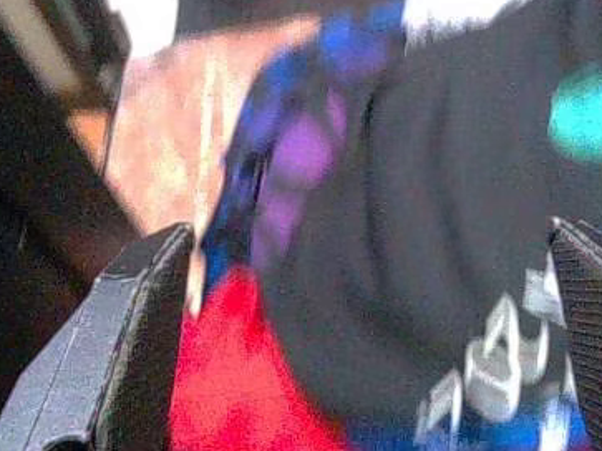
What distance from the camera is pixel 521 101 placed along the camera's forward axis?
0.24m

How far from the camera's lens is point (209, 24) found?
43.46 inches

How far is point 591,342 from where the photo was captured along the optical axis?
0.333 feet

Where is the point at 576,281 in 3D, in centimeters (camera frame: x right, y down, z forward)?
(4.3, 0.8, 10.7)

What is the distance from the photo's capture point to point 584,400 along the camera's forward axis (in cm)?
10.6

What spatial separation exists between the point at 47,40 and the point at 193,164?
291 millimetres

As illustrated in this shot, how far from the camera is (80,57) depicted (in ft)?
3.24

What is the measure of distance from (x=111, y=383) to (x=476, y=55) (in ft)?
0.75

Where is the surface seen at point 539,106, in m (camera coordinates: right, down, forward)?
(0.085, -0.042, 0.240)

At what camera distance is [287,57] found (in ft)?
1.10

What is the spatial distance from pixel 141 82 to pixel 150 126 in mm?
97

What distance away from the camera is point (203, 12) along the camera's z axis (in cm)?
112.2

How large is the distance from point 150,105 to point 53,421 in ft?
3.24

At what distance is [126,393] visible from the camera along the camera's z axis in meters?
0.08

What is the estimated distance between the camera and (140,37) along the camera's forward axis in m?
1.10

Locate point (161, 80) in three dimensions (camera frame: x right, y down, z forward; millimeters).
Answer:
(-220, -228, 1044)

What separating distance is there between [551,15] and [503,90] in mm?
37
